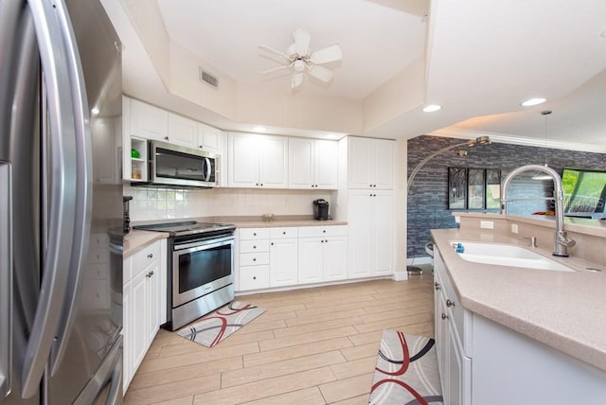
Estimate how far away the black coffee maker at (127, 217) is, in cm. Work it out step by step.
Edge pixels: (127, 195), (127, 233)
Actual span ≈ 33.0 cm
Span in pixels = 233 − 195 = 38 px
Focal length ≈ 250 px
Distance from the camera = focal length × actual span / span in pixels = 250 × 33.0 / 38 = 217.1 cm
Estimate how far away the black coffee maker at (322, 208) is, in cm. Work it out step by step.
Edge pixels: (321, 198), (321, 220)
Actual span ≈ 34.4 cm
Span in pixels = 220 − 198 = 22 px
Distance from the camera = focal length × actual span / span in pixels = 250 × 34.4 / 22 = 390.9 cm
